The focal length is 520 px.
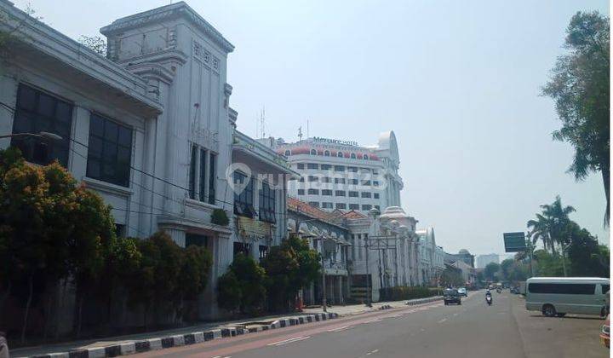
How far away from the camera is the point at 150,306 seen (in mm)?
22422

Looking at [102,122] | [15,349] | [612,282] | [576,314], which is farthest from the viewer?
[576,314]

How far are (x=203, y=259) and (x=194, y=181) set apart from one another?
5.42 meters

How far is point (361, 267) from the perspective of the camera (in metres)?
58.6

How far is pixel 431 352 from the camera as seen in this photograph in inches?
527

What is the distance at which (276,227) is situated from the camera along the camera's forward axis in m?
37.5

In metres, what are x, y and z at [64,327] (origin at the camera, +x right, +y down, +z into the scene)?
(-9.20, 5.64, 19.67)

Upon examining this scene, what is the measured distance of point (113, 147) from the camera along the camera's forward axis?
23.0 meters

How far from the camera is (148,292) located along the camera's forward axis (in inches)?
797

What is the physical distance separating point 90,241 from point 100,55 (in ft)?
31.4

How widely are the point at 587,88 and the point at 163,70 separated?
19.1 metres

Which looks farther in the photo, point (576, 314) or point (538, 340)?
point (576, 314)

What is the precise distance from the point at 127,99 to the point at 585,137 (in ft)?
64.5

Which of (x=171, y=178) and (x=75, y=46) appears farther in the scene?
(x=171, y=178)

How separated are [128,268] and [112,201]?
4209 millimetres

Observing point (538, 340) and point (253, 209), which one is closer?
point (538, 340)

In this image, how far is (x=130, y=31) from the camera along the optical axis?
2866 centimetres

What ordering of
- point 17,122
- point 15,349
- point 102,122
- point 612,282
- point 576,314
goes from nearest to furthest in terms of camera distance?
point 612,282 → point 15,349 → point 17,122 → point 102,122 → point 576,314

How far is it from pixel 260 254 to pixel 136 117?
14.6 m

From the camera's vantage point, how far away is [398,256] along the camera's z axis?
234 ft

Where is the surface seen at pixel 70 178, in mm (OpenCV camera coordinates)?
(-7435, -13, 16297)

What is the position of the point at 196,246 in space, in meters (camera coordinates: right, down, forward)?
(-5.09, 3.12, 23.89)

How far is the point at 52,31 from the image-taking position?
1995cm
